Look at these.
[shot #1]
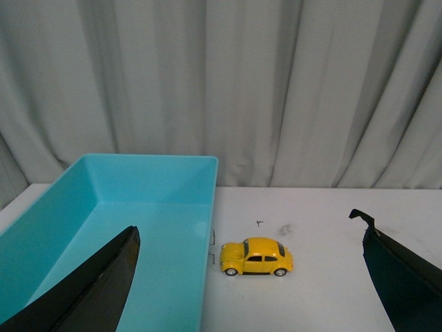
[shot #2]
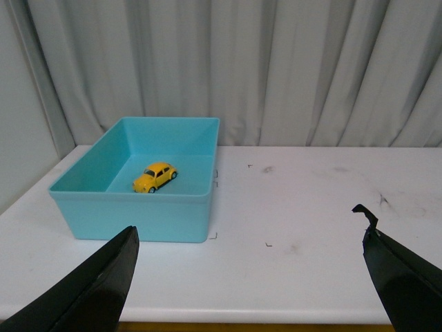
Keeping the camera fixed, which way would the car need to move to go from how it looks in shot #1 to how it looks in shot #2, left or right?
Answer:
Left
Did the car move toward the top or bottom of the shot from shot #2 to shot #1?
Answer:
Bottom
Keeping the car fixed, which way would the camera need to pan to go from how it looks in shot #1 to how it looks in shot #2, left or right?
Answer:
Right
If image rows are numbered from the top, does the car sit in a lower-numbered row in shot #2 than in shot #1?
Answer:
Yes
